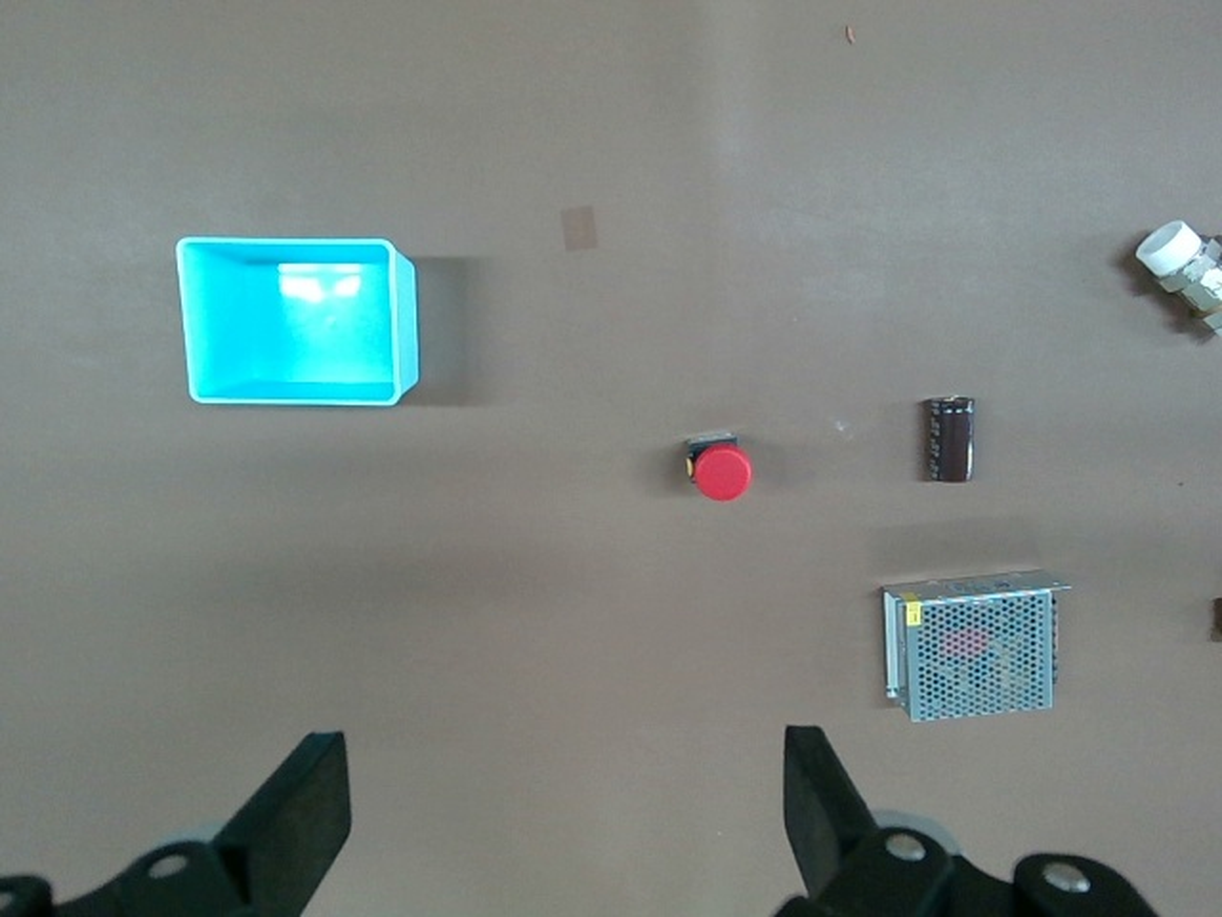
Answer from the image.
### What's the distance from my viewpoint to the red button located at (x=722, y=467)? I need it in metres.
0.496

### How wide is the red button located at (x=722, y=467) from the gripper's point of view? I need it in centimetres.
3.8

